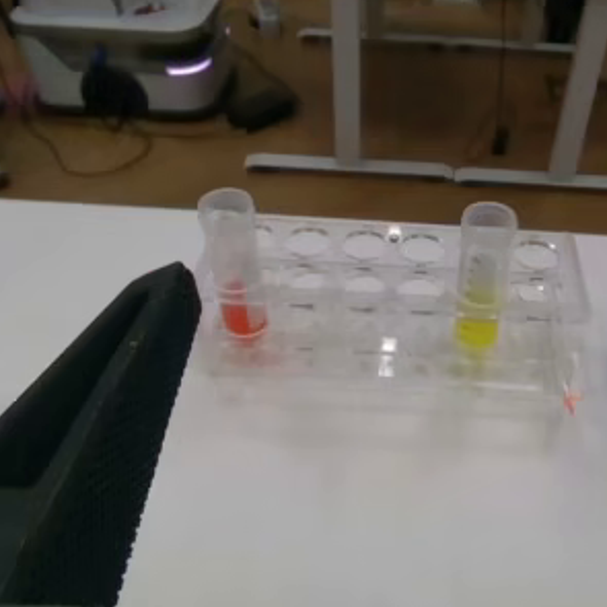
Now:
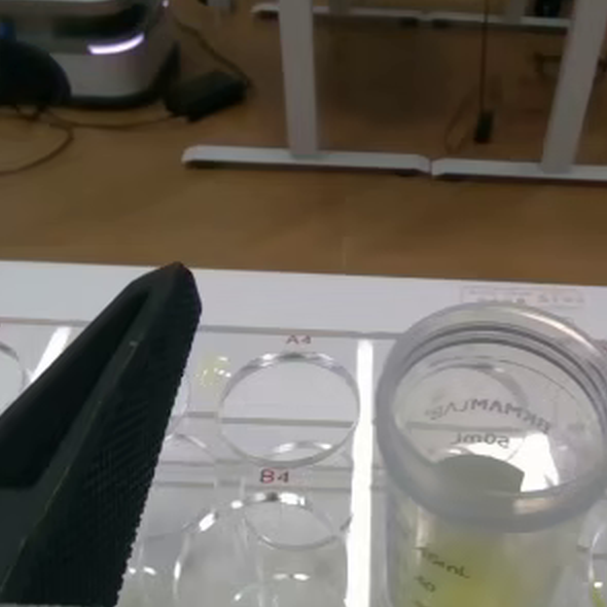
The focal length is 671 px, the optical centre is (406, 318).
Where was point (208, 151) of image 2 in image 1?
[266, 158]
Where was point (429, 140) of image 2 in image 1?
[452, 151]
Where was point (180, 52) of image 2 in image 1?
[238, 72]
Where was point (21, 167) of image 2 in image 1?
[110, 169]
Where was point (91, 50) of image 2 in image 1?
[169, 72]
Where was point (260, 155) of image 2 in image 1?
[310, 162]
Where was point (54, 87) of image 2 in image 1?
[135, 102]
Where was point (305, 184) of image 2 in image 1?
[348, 187]
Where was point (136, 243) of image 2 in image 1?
hidden
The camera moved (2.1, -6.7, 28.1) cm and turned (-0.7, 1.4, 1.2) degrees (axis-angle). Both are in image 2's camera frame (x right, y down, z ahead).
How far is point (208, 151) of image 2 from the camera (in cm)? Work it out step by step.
Same point in image 1: (266, 158)
Lens distortion: small
Corrected for the turn = (266, 158) rotated by (0.7, -1.4, -1.2) degrees = (245, 152)
Parallax in x = 245 - 208 = 37 px
Pixels from centre = 245 - 406 = -161 px
Depth = (focal length * move right - pixels from centre * move ahead) / parallax = (671 * 2.1 - (-161) * 28.1) / 37 = (1409.1 - (-4524.1)) / 37 = 5933.2 / 37 = 160.4 cm
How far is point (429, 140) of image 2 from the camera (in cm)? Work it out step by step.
Same point in image 1: (452, 151)
Lens distortion: small
Corrected for the turn = (452, 151) rotated by (0.7, -1.4, -1.2) degrees = (432, 142)
Parallax in x = 432 - 429 = 3 px, too small to triangulate
Estimated depth: about 173.6 cm
